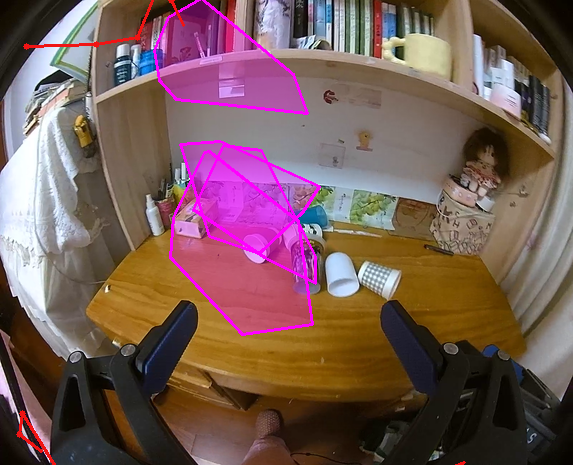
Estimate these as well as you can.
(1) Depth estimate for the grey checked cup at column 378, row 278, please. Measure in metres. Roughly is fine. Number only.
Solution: 0.42
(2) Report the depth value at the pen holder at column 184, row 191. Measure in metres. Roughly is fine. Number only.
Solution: 0.63
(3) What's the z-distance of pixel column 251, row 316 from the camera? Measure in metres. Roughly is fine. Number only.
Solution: 0.40
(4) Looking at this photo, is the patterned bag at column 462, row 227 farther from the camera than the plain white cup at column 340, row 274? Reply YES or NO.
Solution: YES
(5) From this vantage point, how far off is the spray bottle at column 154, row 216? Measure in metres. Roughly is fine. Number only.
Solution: 0.57
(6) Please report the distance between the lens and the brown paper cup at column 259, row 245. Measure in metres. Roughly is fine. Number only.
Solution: 0.51
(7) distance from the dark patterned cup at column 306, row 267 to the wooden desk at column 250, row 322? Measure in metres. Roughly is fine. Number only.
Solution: 0.15
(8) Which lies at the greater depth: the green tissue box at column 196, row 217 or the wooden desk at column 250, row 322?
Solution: green tissue box
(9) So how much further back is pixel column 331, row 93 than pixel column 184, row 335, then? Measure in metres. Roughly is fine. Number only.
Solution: 0.41
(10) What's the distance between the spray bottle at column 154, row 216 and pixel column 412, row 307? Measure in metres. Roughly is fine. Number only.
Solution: 0.73
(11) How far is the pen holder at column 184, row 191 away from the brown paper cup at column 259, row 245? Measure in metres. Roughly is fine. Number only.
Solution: 0.33
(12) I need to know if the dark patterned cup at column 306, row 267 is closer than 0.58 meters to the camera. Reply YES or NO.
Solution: YES
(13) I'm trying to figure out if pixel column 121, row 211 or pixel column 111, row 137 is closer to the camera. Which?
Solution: pixel column 111, row 137
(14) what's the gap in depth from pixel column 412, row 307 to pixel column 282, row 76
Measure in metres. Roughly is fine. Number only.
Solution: 0.07
